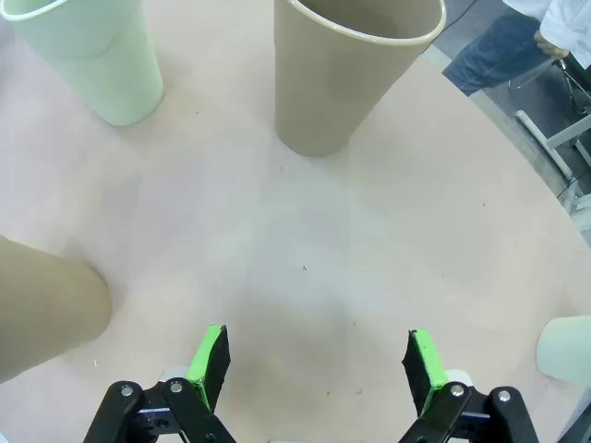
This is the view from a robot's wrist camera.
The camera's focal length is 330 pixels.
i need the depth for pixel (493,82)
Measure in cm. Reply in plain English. The z-distance from the camera to pixel (493,82) is 81.3 cm.
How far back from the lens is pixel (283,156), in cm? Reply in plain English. From the viewpoint of this photo, pixel (283,156) is 27.0 cm away.
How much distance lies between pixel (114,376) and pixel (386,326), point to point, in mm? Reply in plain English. The distance from pixel (114,376) to pixel (386,326) is 228 mm.
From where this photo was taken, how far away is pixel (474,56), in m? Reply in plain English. From where the picture was taken, pixel (474,56) is about 0.793 m away.
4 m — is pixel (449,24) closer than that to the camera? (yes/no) yes
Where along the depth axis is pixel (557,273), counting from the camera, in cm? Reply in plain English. Pixel (557,273) appears at a camera distance of 29.0 cm.
